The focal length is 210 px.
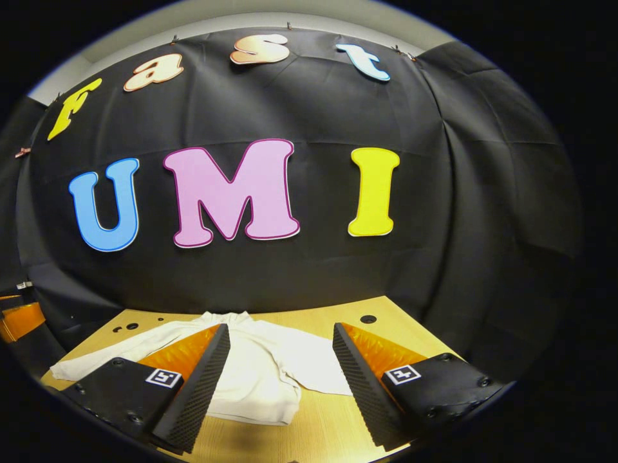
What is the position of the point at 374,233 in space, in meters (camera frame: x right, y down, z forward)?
(0.217, 0.007, 0.658)

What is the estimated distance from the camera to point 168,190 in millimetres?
472

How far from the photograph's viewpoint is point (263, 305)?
2.196 feet

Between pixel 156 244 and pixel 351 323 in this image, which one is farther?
pixel 351 323

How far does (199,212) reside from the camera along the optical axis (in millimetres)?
505

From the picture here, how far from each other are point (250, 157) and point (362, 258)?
0.503 metres

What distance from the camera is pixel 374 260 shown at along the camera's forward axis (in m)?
0.699

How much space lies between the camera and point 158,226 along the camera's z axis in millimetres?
492

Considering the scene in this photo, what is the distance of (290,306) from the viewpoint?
0.691m

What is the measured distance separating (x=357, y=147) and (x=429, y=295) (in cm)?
70.1

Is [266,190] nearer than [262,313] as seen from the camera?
Yes

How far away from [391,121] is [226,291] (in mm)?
849

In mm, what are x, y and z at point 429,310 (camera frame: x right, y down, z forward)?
(523, 365, 700)

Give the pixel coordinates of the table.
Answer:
[328, 424]

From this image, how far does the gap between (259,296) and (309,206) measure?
378 millimetres

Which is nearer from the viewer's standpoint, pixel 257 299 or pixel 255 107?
pixel 255 107

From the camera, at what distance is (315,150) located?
539 millimetres

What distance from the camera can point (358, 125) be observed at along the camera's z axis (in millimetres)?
543
